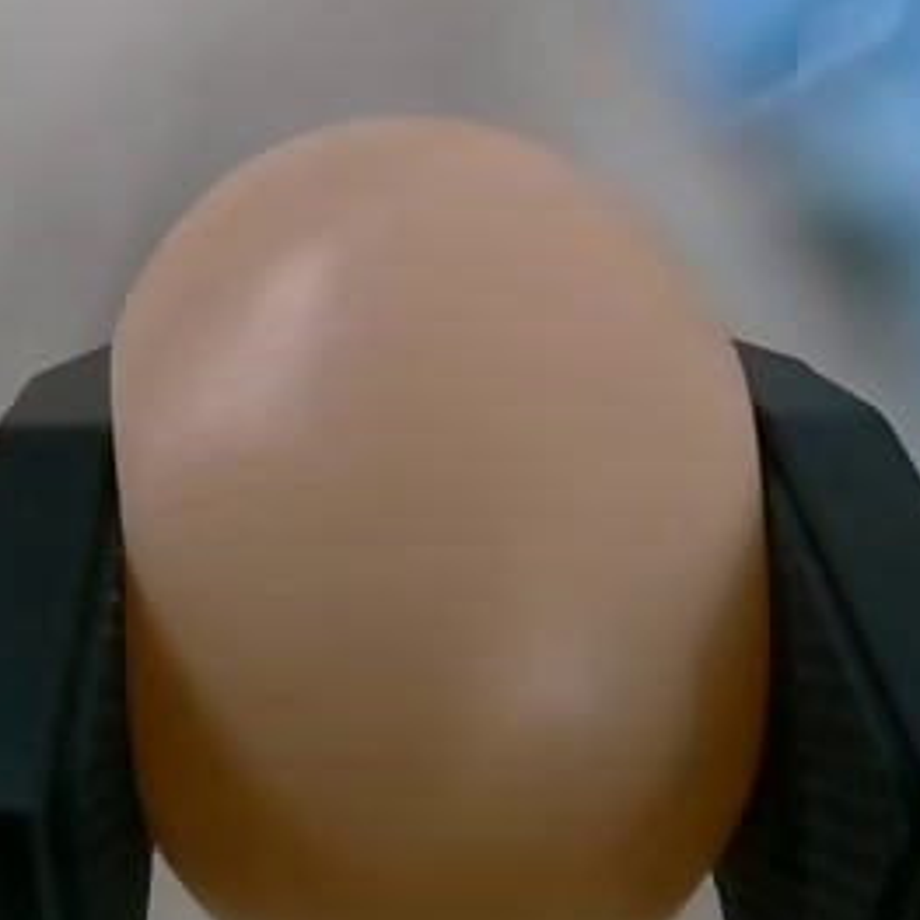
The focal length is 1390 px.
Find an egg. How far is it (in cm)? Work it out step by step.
Pixel: (439, 564)
Edges: (127, 593), (762, 552)
Size in the image = √((762 − 127)² + (593 − 552)²) = 636 px
Actual size ≈ 3.2 cm
Distance = focal length × actual size ÷ size in the image = 1390 × 3.2 ÷ 636 = 7.0 cm
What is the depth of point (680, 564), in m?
0.068
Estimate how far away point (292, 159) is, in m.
0.080
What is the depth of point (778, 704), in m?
0.070
